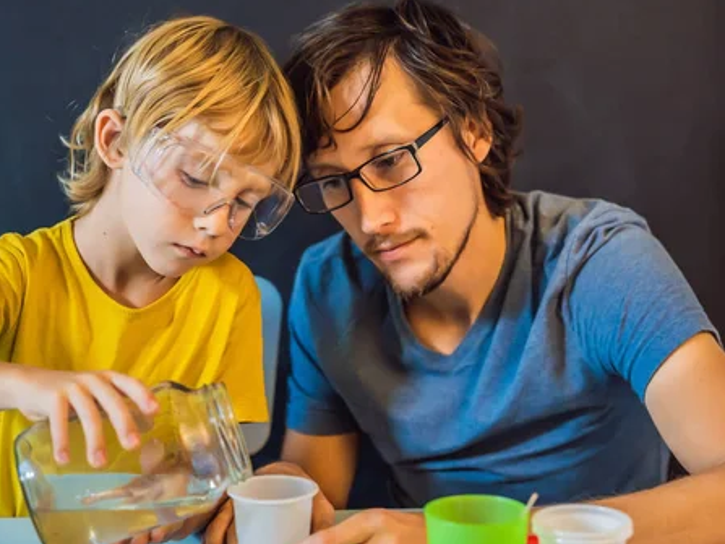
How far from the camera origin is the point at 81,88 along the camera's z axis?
1.79 m

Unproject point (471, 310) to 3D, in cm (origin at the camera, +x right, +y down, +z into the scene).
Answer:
(19, 7, 155)

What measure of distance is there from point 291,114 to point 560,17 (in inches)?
29.3

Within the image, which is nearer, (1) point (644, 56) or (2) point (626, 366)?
(2) point (626, 366)

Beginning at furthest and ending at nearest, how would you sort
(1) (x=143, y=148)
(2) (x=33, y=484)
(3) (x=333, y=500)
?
(3) (x=333, y=500)
(1) (x=143, y=148)
(2) (x=33, y=484)

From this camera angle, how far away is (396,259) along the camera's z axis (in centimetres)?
145

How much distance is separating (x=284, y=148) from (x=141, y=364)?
0.45 metres

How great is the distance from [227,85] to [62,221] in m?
0.57

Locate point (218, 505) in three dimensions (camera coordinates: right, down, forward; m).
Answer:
(-0.19, 0.31, 1.17)

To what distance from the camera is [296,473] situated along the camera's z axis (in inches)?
54.4

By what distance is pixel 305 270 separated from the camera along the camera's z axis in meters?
1.68

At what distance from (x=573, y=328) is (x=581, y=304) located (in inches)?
1.8

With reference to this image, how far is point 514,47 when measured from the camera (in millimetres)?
1847

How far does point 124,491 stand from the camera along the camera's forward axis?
0.96m

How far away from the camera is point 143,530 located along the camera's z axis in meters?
0.99

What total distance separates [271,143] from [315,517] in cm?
55

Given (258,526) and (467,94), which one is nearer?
(258,526)

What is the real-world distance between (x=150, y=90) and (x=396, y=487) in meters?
0.83

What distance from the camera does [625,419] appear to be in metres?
1.52

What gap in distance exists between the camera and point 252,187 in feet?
4.29

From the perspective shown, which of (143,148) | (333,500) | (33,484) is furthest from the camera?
(333,500)

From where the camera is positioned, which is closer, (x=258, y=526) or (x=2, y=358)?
(x=258, y=526)

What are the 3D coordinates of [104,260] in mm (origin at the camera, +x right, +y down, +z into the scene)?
(-438, -19, 1513)
